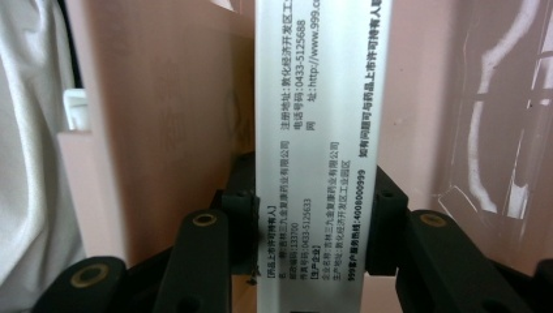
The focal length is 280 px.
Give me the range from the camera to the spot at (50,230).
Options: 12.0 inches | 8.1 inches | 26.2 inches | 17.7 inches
8.1 inches
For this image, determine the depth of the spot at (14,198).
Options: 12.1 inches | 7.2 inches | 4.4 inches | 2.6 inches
7.2 inches
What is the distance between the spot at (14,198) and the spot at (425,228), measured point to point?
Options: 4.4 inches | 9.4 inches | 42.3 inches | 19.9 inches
9.4 inches
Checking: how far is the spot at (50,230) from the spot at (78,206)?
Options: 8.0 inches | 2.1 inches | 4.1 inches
8.0 inches
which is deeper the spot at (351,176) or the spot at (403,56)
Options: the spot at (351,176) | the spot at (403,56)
the spot at (403,56)
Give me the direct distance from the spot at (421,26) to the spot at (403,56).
0.6 inches
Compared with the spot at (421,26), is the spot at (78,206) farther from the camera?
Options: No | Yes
No
